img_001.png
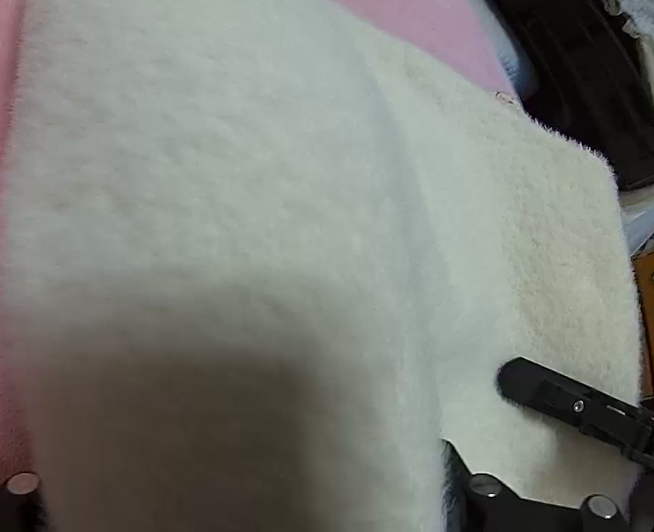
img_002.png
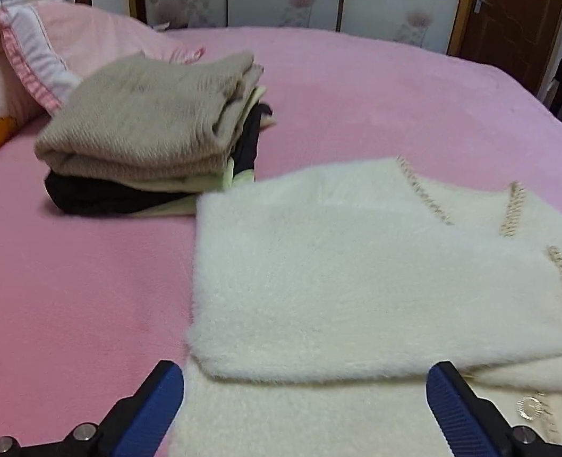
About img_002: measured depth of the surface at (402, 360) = 7.9 in
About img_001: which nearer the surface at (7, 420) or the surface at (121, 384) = the surface at (121, 384)
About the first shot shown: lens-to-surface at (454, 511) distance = 3.2 in
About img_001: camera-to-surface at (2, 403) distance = 4.2 in
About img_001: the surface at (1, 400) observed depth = 4.2 in
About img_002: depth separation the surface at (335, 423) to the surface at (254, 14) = 63.3 in
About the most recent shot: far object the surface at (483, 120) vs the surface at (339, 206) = the surface at (483, 120)
